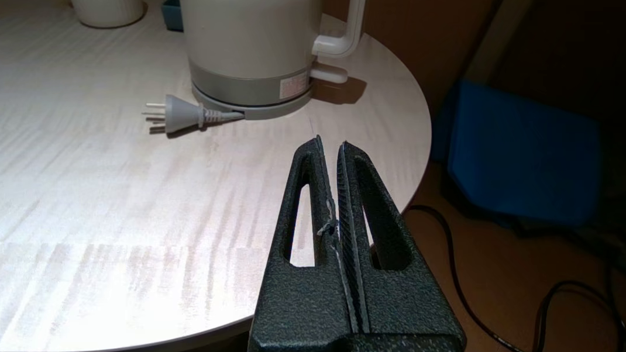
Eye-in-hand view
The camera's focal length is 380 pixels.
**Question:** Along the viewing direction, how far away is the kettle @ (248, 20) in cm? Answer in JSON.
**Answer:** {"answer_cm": 31.4}

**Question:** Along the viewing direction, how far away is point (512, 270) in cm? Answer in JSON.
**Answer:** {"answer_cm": 61.8}

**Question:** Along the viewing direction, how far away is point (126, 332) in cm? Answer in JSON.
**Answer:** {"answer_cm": 23.2}

